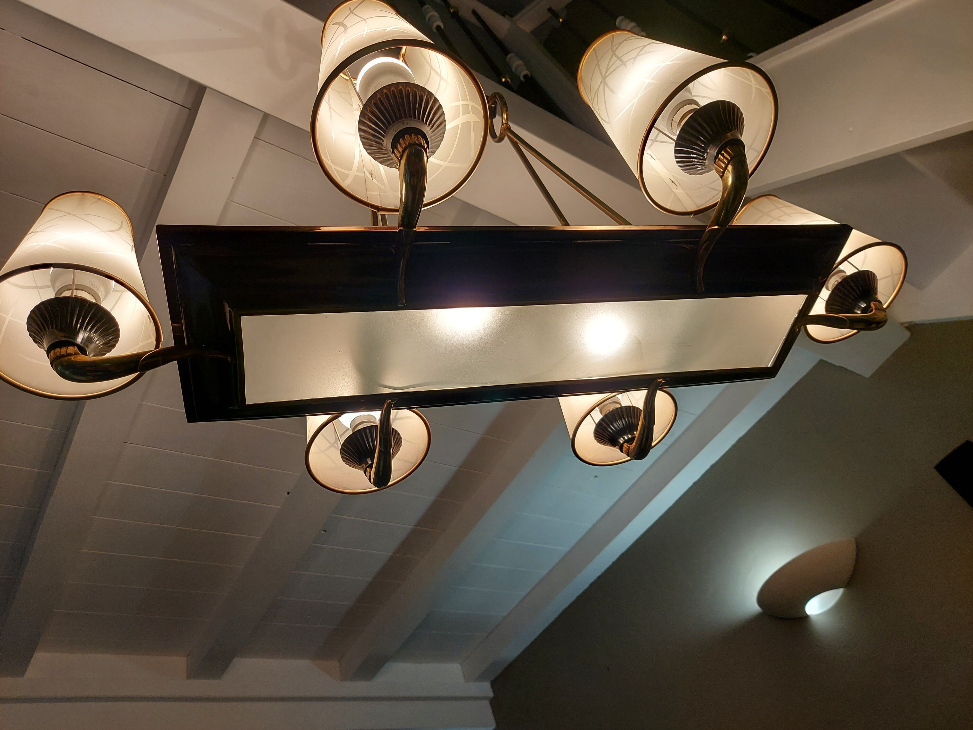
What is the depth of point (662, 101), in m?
0.642
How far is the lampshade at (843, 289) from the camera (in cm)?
93.1
